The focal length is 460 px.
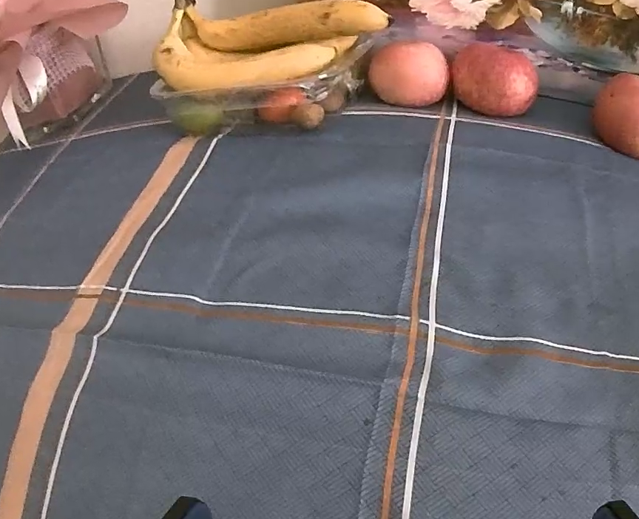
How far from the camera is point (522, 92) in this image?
1.161 feet

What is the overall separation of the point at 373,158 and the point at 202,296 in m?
0.165

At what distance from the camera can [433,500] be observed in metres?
0.176

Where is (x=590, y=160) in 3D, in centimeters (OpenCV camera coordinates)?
(21.6, -9.4, 32.4)

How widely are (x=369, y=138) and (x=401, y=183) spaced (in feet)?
0.217

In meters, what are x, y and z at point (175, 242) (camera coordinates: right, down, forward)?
(-0.102, -0.016, 0.314)

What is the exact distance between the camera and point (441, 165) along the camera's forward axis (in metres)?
0.330

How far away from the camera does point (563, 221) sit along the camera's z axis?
0.279 m

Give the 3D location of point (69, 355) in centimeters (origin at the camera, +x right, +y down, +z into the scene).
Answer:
(-16.7, 5.2, 26.3)

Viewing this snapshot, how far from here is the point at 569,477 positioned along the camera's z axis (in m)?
0.170

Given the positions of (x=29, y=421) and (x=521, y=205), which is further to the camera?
(x=521, y=205)

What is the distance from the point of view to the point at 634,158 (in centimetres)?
32.7

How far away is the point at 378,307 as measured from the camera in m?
0.251

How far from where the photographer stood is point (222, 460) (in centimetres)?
20.4

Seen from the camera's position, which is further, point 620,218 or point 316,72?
point 316,72

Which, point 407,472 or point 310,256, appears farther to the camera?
point 310,256

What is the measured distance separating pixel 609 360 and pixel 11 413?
372 millimetres

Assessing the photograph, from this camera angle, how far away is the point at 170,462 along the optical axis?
0.676 feet

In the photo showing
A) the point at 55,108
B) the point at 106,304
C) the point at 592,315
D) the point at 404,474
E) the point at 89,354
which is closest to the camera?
the point at 404,474

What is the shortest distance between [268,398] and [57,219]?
0.948ft

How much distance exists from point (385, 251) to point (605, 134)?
0.242m

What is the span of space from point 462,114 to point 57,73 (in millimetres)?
439

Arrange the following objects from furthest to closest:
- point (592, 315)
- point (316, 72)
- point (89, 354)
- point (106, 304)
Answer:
point (316, 72) → point (106, 304) → point (89, 354) → point (592, 315)
